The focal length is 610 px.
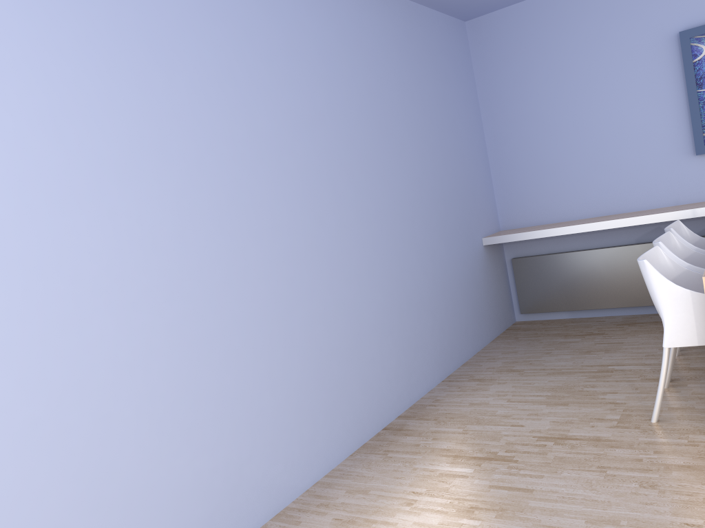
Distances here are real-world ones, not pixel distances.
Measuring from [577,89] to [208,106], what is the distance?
340 centimetres

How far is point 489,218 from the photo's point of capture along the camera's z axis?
5.28m

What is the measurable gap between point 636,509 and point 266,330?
1670 millimetres

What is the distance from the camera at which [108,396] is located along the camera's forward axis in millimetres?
2134

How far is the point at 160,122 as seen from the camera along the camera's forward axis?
245 cm

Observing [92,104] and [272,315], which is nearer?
[92,104]

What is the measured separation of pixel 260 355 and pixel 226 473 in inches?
20.7

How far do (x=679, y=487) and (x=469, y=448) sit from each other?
3.21ft

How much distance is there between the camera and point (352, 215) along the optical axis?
3524 mm

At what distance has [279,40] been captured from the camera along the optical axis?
10.3 ft

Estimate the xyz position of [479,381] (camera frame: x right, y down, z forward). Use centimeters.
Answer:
(84, 78, 406)

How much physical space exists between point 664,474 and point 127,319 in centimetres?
219

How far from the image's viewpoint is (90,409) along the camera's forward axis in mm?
2073

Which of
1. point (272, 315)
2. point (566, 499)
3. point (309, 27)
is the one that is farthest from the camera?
point (309, 27)

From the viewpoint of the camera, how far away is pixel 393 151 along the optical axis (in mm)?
4010

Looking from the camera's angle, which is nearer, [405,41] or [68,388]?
[68,388]

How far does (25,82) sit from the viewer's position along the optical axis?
2010 millimetres

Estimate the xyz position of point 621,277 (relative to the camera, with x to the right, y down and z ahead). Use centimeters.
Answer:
(217, 11, 493)

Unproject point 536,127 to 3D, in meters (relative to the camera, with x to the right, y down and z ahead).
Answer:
(1.55, -1.15, 5.15)

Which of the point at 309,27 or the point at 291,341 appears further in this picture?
the point at 309,27

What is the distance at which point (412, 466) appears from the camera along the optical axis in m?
2.98

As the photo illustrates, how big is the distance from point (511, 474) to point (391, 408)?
106cm

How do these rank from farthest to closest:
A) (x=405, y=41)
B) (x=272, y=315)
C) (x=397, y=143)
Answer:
1. (x=405, y=41)
2. (x=397, y=143)
3. (x=272, y=315)
